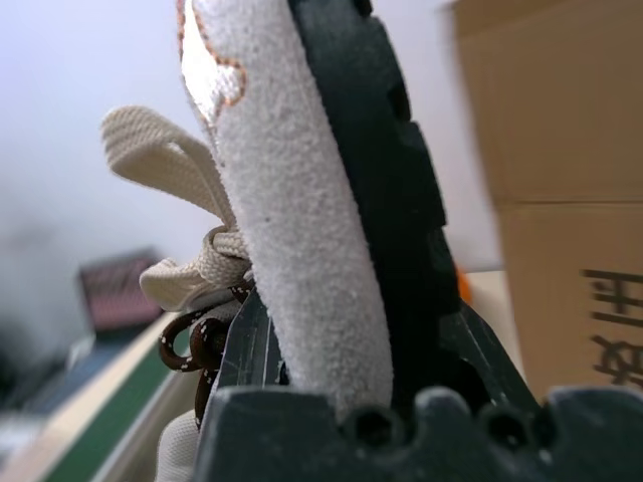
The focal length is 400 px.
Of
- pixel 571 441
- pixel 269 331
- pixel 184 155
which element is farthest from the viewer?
pixel 184 155

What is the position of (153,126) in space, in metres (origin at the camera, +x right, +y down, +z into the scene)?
(-0.044, -0.030, 0.105)

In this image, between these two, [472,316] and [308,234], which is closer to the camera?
[308,234]

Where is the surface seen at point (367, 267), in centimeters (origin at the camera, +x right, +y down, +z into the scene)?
(0.8, 0.4, 6.1)

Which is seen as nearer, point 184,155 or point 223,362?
point 223,362

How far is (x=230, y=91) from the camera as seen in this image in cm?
5.7

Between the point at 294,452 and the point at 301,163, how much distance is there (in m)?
0.038

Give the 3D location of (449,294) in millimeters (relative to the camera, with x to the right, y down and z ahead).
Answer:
(22, 9, 66)

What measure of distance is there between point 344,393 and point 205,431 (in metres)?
0.021

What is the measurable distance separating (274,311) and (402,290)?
21 millimetres

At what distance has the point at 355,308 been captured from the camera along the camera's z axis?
0.198 feet

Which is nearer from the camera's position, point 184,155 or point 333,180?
point 333,180

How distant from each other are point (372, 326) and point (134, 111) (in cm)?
8.8

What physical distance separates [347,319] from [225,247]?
0.049 metres

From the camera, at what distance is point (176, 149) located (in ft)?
0.340

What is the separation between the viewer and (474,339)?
74 mm

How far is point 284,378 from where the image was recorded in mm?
67

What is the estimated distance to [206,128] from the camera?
0.061 metres

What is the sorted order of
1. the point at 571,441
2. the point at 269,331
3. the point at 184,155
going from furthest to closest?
the point at 184,155 > the point at 269,331 > the point at 571,441

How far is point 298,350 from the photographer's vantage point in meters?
0.062

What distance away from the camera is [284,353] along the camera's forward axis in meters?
0.065

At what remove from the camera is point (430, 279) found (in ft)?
0.210
